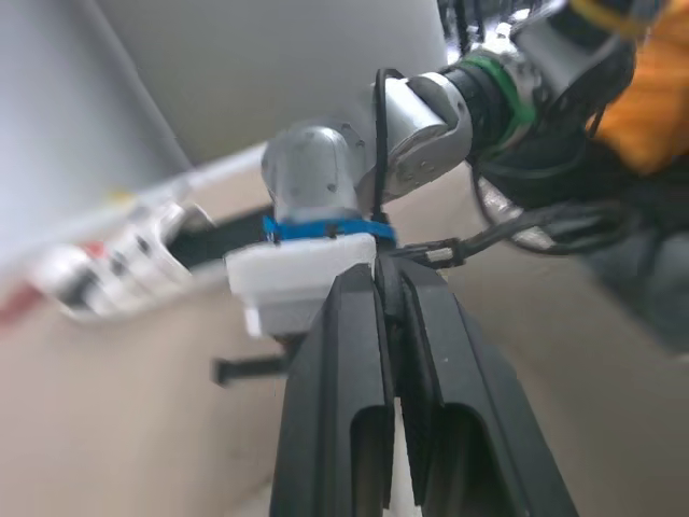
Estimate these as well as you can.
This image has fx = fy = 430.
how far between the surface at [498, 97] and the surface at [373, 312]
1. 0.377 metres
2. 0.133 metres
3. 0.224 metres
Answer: 3
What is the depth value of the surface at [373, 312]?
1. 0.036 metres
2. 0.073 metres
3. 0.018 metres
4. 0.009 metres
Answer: 2
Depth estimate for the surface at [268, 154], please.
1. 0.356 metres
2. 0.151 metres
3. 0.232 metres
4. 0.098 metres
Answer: 3
